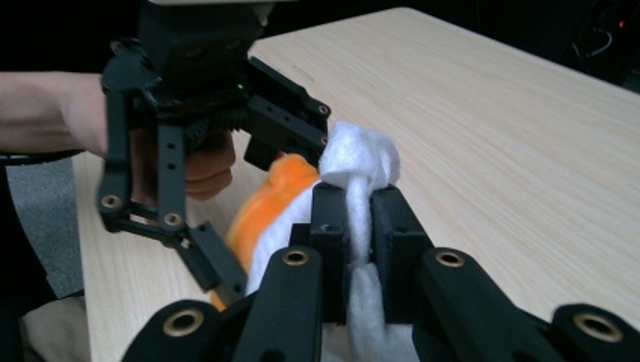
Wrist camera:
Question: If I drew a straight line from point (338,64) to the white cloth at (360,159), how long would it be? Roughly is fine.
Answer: about 0.41 meters

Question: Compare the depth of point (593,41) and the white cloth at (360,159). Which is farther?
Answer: point (593,41)

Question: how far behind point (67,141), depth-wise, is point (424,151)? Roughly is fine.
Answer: about 0.10 meters

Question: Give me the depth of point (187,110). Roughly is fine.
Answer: about 0.15 meters

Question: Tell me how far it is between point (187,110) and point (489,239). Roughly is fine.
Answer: about 0.23 meters

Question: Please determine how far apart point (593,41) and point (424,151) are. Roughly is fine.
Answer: about 1.72 meters

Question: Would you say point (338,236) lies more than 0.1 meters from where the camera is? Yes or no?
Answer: no

